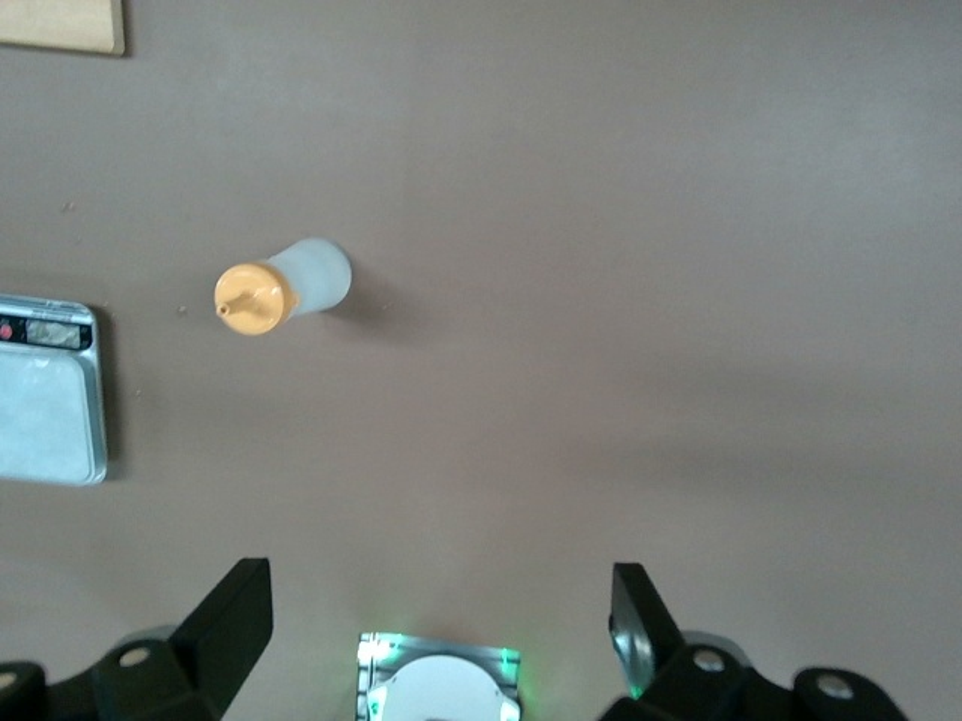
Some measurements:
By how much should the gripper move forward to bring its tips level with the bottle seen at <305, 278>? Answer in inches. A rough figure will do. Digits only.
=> 13
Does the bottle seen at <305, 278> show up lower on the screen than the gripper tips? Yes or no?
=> no
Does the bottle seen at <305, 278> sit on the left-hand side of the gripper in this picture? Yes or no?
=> yes
